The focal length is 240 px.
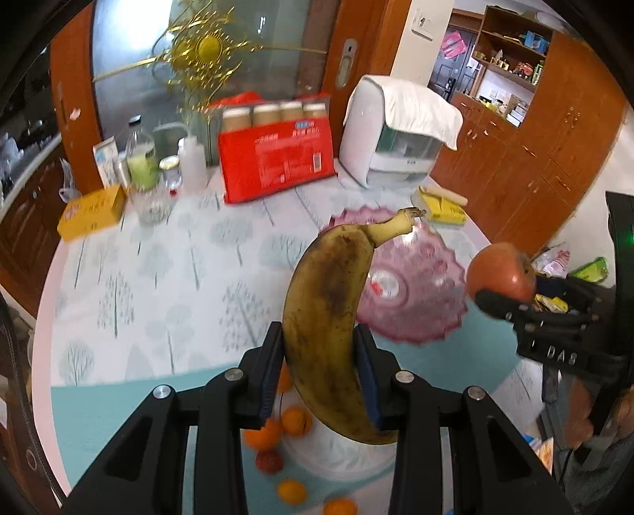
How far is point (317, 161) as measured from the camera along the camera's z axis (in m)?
0.535

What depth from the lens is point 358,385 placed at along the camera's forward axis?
0.105m

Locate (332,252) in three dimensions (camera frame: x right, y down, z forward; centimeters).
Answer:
(0.8, -0.7, 11.0)

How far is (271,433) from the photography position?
22.8cm

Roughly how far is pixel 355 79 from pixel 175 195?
559 mm

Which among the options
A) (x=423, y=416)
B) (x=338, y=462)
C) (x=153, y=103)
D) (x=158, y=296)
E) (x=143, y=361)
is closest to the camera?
(x=423, y=416)

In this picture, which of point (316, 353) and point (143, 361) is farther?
point (143, 361)

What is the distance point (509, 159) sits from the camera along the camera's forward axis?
1.286 m

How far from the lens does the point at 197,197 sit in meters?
0.492

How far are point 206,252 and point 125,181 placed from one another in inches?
12.48

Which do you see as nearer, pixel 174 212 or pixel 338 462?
pixel 338 462

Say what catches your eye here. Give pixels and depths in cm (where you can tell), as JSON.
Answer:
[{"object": "pink glass bowl", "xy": [420, 285]}, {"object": "white appliance", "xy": [380, 135], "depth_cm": 47.4}, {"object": "red fruit", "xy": [269, 462], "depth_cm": 21.0}, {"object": "apple", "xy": [501, 277], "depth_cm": 14.6}, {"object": "brown-spotted banana", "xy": [329, 317], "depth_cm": 10.3}, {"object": "red package", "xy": [277, 159], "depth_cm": 46.9}]

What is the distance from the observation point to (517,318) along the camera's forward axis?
0.117 m

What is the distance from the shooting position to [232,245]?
424 mm

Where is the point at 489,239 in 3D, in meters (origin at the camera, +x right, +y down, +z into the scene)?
(1.476, -0.243, 1.668)

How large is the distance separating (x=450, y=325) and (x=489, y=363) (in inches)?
6.80

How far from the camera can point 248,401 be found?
0.071 m

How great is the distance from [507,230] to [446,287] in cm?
172.5
